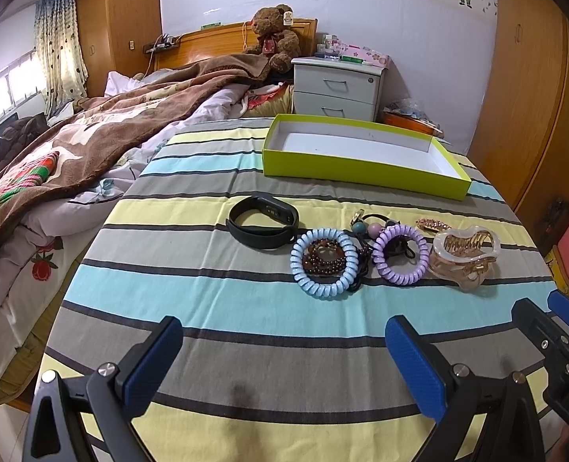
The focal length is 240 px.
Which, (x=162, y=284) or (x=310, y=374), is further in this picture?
(x=162, y=284)

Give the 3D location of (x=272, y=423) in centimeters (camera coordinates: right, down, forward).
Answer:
(-0.7, 11.1, 10.8)

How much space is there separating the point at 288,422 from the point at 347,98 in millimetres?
1130

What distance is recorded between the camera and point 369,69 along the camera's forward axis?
32.60 inches

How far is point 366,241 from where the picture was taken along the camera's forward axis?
215 mm

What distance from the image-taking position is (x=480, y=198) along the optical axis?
0.28 metres

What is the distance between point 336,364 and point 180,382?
0.10 m

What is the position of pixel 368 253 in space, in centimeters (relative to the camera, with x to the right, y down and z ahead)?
(6.8, 1.8, 19.0)

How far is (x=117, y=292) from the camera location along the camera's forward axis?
16.8cm

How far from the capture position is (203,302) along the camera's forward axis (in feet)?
0.55

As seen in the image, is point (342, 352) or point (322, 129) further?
point (322, 129)

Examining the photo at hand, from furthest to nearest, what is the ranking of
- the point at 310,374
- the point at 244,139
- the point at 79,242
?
the point at 79,242 > the point at 244,139 > the point at 310,374

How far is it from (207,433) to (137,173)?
54.3cm

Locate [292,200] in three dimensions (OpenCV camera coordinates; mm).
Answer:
(8, -32, 253)

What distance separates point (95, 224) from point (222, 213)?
1.324 ft

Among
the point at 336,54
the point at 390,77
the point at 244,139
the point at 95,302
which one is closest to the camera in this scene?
the point at 95,302

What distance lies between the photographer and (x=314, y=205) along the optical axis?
25.0 centimetres

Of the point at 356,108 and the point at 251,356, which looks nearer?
the point at 251,356

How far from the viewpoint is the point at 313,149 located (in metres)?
0.34

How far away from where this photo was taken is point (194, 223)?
0.23m

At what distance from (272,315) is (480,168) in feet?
4.37

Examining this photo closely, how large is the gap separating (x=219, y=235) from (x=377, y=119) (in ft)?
4.29

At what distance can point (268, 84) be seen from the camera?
1.06m
